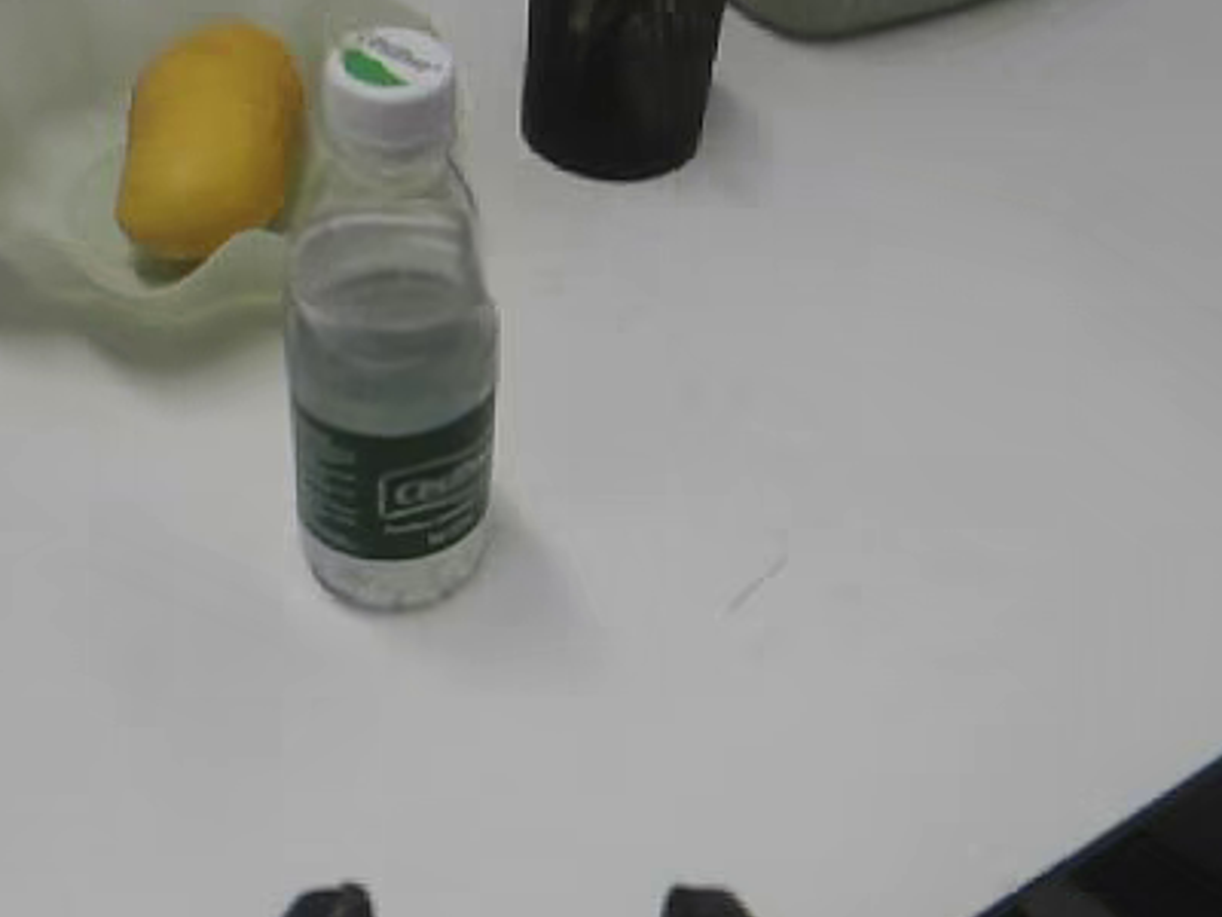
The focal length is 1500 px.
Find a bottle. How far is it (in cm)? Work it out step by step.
Location: (395, 325)
Endpoints: (288, 317), (496, 317)
Size in pixels = 496 - 288 = 208 px
True size ≈ 5.5 cm
Depth = focal length · true size / size in pixels = 1500 · 5.5 / 208 = 39.7 cm
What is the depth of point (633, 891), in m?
0.406
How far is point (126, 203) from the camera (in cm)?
54.1
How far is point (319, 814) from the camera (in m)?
0.417
